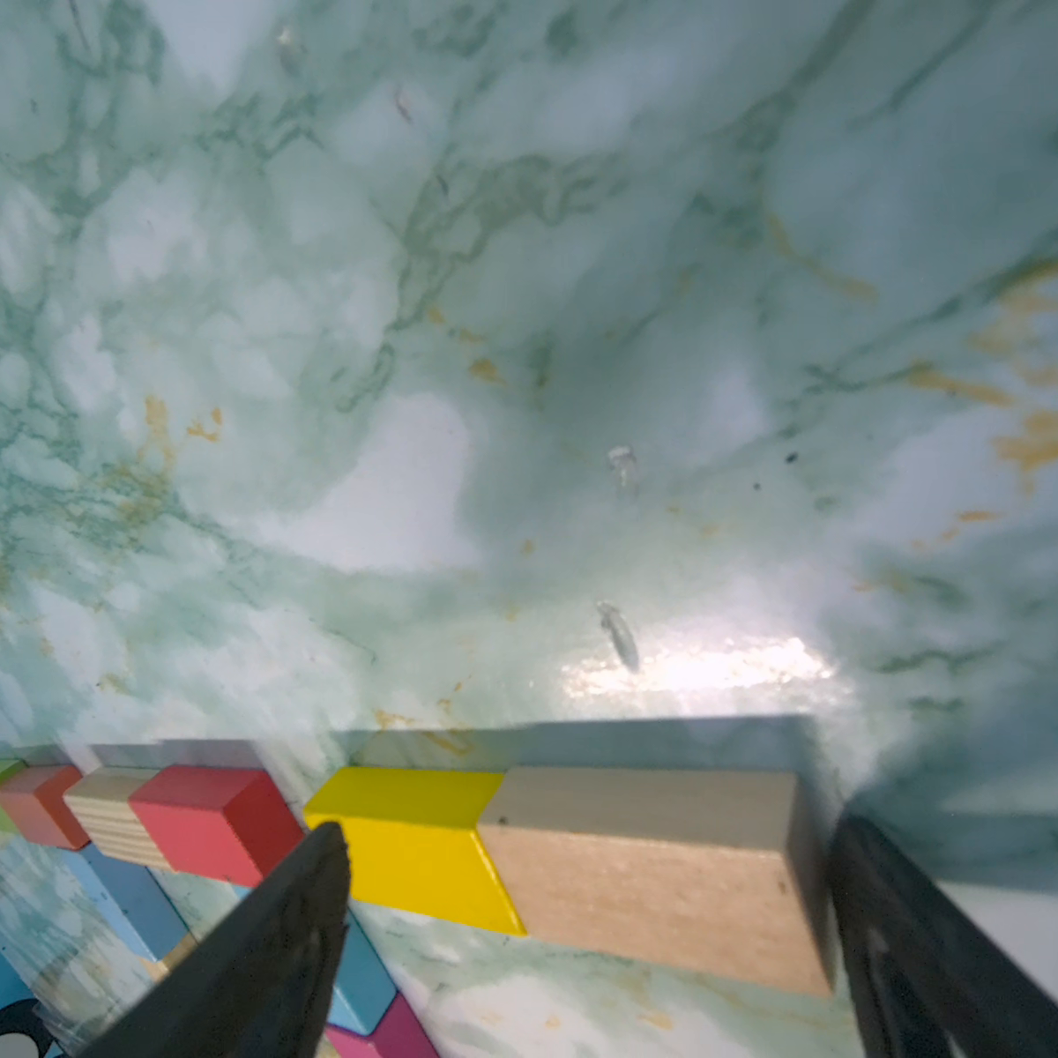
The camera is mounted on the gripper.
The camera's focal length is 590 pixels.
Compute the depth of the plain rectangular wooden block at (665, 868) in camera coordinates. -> about 94 millimetres
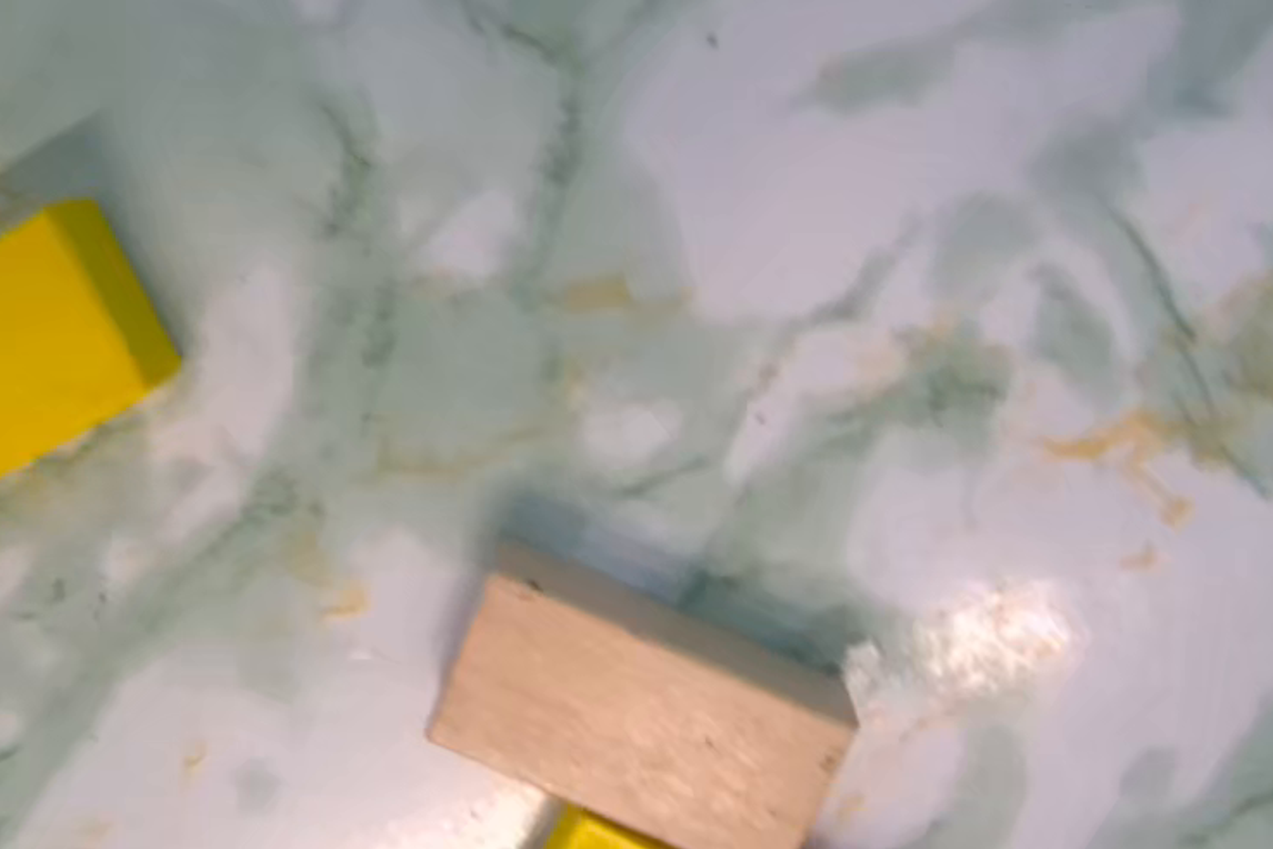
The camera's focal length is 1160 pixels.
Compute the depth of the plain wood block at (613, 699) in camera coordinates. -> about 175 millimetres
